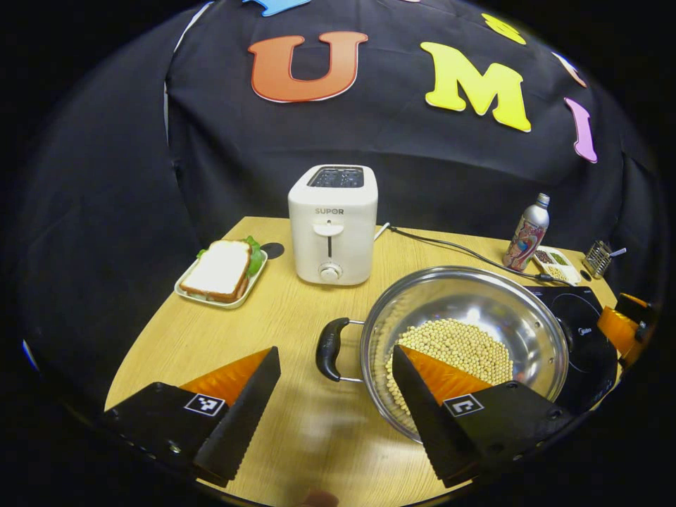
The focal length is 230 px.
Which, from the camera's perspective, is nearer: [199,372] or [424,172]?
[199,372]

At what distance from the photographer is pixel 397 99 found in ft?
1.321

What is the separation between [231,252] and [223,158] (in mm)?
335

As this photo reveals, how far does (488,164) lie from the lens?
18.21 inches

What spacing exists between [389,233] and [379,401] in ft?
1.273

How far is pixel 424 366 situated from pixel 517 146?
26.77 inches

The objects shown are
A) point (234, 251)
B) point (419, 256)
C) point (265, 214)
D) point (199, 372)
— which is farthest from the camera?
point (265, 214)

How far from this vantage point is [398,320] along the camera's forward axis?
251 mm

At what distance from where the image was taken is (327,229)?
10.29 inches

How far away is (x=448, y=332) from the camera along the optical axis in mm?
252

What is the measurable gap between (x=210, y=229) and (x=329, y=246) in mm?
488

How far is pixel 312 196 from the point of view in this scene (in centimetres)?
26.4

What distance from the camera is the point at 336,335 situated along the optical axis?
0.188 metres

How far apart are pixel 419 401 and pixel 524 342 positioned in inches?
9.59

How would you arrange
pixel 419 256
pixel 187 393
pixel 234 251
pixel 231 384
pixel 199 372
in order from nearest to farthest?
pixel 187 393
pixel 231 384
pixel 199 372
pixel 234 251
pixel 419 256

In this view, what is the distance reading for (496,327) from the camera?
0.787 feet

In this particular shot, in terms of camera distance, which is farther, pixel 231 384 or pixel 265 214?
pixel 265 214

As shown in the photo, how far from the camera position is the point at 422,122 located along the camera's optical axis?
1.426ft

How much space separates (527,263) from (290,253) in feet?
1.547

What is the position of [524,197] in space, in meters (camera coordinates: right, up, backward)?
(0.579, 0.203, -0.504)

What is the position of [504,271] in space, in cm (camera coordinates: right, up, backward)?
(33.4, -4.0, -36.2)

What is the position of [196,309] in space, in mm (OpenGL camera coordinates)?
(-212, -93, -278)

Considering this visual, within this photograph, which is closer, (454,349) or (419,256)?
(454,349)
